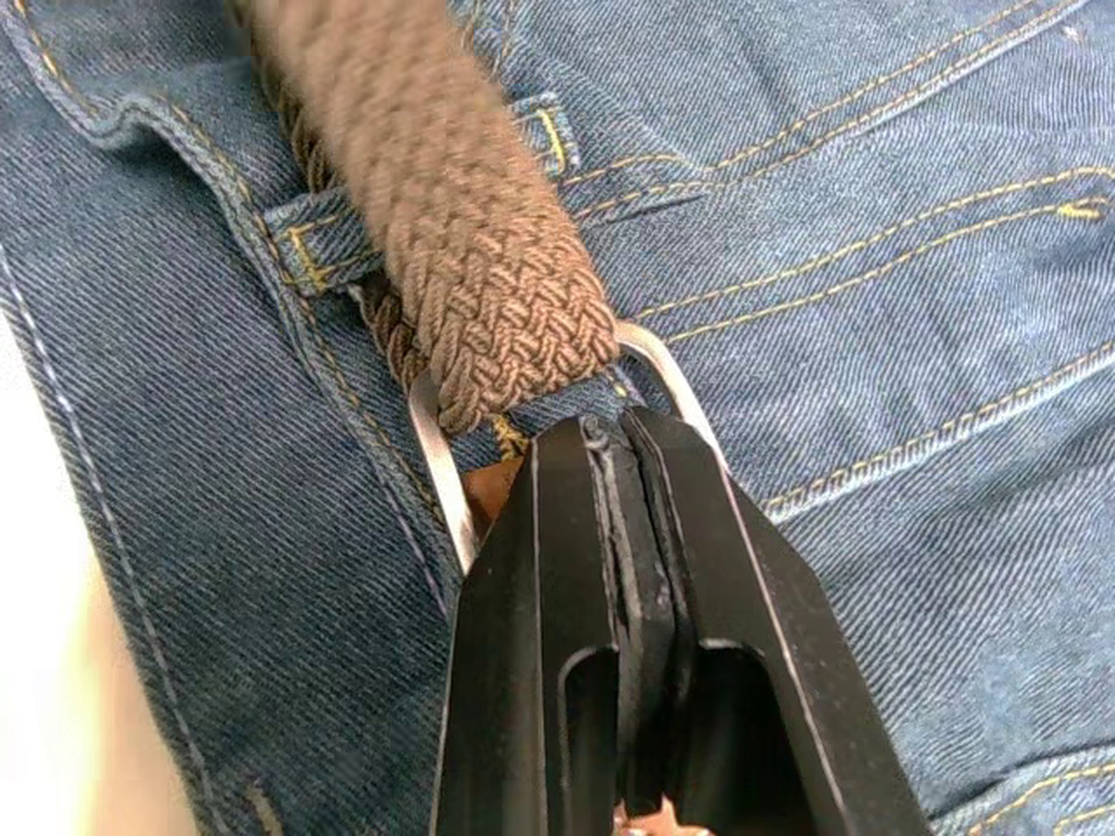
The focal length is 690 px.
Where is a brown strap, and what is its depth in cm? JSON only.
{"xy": [490, 269], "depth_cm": 9.0}
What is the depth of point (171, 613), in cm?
9.5
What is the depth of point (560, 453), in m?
0.076
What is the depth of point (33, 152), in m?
0.112
